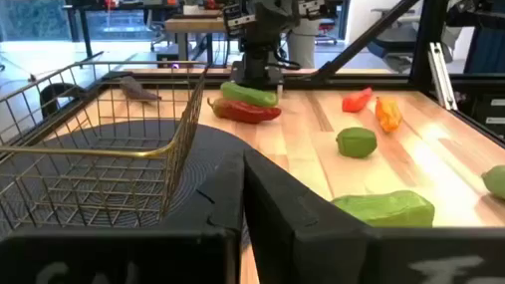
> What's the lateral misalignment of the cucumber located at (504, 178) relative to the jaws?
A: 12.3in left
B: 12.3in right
B
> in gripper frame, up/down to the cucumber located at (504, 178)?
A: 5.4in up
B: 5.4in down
B
